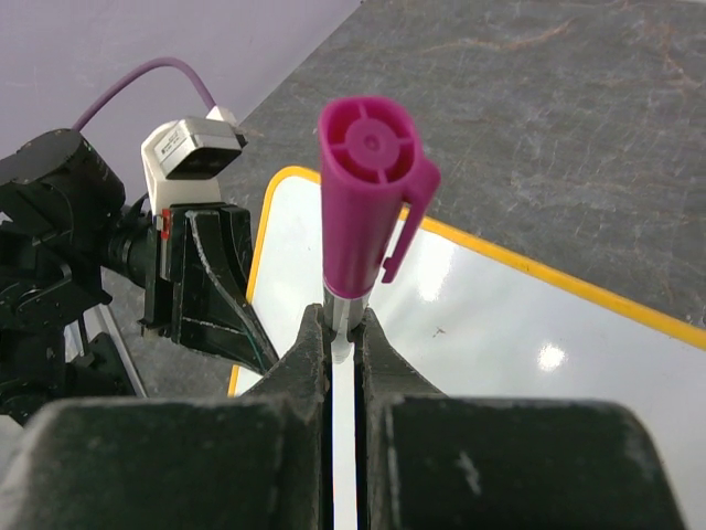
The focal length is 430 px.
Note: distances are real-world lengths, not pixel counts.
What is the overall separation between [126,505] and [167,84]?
2.424 feet

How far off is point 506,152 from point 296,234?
28.3 centimetres

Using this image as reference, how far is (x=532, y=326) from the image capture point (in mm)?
194

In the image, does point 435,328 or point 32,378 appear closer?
point 435,328

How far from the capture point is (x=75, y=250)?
1.053 ft

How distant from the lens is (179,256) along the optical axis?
11.34 inches

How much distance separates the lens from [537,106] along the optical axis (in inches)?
18.01

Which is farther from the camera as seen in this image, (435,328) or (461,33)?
(461,33)

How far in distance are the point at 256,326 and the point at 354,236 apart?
0.778 ft

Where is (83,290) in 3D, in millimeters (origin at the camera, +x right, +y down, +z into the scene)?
(-213, 20, 341)

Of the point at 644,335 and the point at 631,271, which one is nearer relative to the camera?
the point at 644,335

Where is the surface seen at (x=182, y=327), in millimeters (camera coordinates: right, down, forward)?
(-116, 42, 296)

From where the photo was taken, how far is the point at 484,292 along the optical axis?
0.207m

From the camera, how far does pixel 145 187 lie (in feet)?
2.353

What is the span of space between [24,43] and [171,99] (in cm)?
18.7

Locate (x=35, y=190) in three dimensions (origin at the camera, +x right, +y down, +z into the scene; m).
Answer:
(-0.208, -0.050, 0.282)

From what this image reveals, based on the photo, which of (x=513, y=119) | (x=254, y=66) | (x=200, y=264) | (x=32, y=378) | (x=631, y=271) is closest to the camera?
(x=200, y=264)

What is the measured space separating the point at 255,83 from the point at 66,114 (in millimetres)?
289

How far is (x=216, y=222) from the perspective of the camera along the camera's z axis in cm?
29.5

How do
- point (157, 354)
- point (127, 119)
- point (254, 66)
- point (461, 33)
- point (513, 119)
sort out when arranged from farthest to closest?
point (254, 66) → point (127, 119) → point (461, 33) → point (157, 354) → point (513, 119)

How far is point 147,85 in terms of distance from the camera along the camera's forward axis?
639 mm

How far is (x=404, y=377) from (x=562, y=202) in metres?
0.366

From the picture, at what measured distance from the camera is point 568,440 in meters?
0.035
